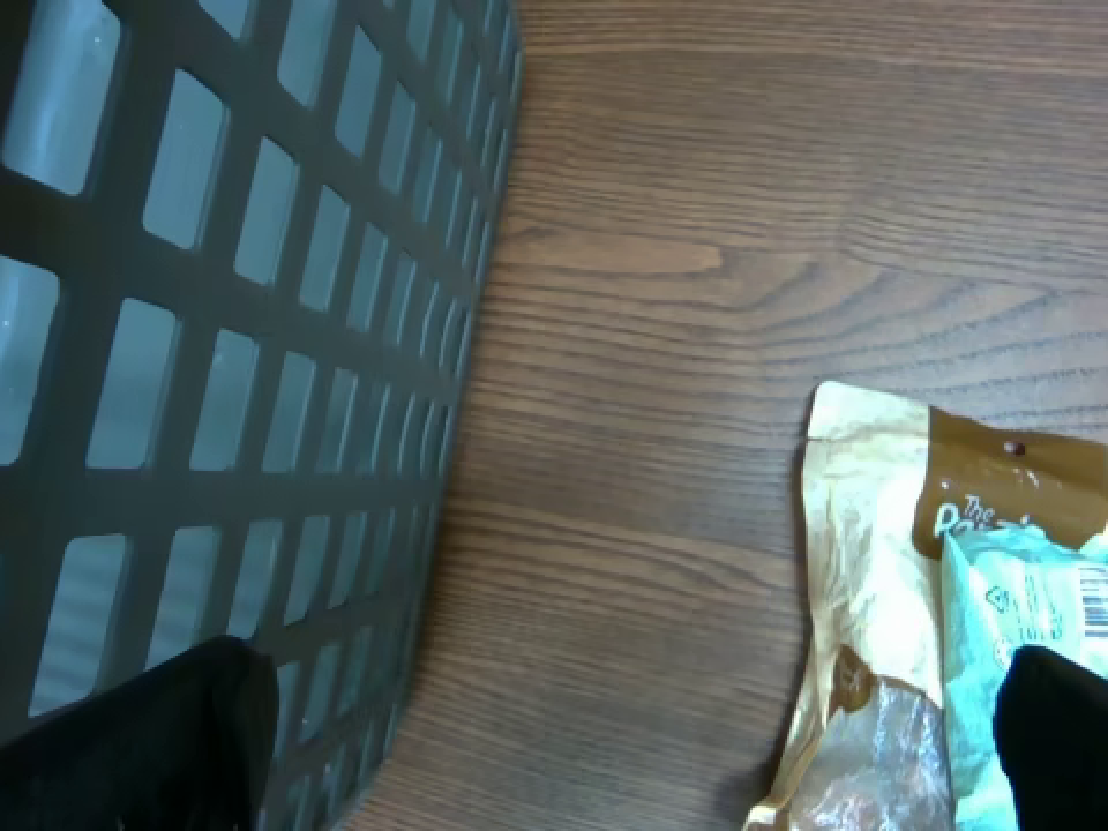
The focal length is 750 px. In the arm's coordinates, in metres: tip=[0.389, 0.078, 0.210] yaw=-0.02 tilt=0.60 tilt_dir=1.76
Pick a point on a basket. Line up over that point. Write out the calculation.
Basket: pixel (181, 347)
Going straight down, the gripper lands at: (692, 566)
Gap right in the picture ≈ -0.073 m
Gap up in the picture ≈ 0.048 m
Picture right, in the arm's axes = (cos(yaw), sin(yaw)) = (cos(-0.02), sin(-0.02)) = (1.000, -0.020)
Picture up, in the arm's axes = (-sin(yaw), cos(yaw)) = (0.020, 1.000)
Move = gap right · picture right + gap up · picture up = -0.073 · (1.000, -0.020) + 0.048 · (0.020, 1.000) = (-0.072, 0.049) m
Target = tip + move = (0.389, 0.078) + (-0.072, 0.049) = (0.317, 0.127) m
Length of the move = √((-0.072)² + 0.049²) = 0.087 m
Lined up before moving (within 0.02 m)? 0.087 ≥ 0.02, so no
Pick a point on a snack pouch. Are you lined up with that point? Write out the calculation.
Snack pouch: pixel (991, 599)
Going straight down, the gripper lands at: (692, 566)
Gap right in the picture ≈ 0.099 m
Gap up in the picture ≈ -0.005 m
Picture right, in the arm's axes = (cos(yaw), sin(yaw)) = (cos(-0.02), sin(-0.02)) = (1.000, -0.020)
Picture up, in the arm's axes = (-sin(yaw), cos(yaw)) = (0.020, 1.000)
Move = gap right · picture right + gap up · picture up = 0.099 · (1.000, -0.020) + (-0.005) · (0.020, 1.000) = (0.099, -0.007) m
Target = tip + move = (0.389, 0.078) + (0.099, -0.007) = (0.488, 0.071) m
Length of the move = √(0.099² + (-0.007)²) = 0.099 m
Lined up (within 0.02 m)? 0.099 ≥ 0.02, so no
